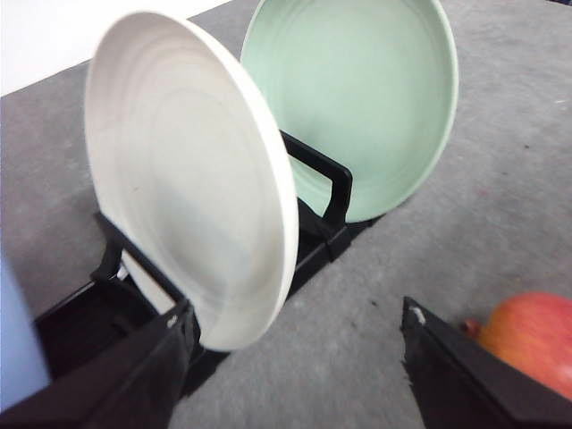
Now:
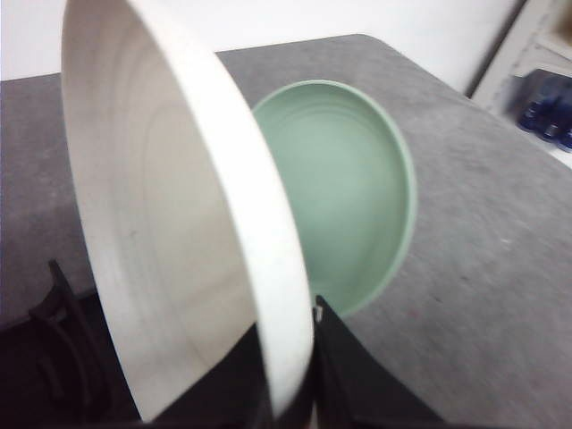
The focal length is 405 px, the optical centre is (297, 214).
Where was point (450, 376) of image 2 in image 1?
[542, 241]
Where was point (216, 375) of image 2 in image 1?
on the gripper
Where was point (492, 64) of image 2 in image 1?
out of view
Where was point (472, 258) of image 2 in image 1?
[529, 126]
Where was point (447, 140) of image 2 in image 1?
[465, 26]
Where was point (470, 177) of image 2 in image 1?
[502, 52]
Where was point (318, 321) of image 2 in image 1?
on the gripper
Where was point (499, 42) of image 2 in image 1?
out of view
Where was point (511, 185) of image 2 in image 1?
[548, 49]
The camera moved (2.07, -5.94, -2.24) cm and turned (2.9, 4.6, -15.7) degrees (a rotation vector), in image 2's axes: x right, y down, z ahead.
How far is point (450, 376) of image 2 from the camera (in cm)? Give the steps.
Match in image 1: (542, 241)
Lens distortion: small
Without the rotation = (542, 241) rotated by (-2.9, -4.6, 15.7) degrees = (483, 319)
Disparity in y = 319 - 376 = -57 px
Pixels from centre = 319 - 214 = 105 px
Depth = (focal length · move down - pixels from centre · move ahead) / disparity = (405 · (-5.94) - 105 · (-2.24)) / (-57) = (-2405.7 - (-235.2)) / (-57) = -2170.5 / (-57) = 38.1 cm
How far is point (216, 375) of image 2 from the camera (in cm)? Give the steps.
Match in image 1: it moves with the camera, so can't triangulate
Depth ≈ 8.2 cm
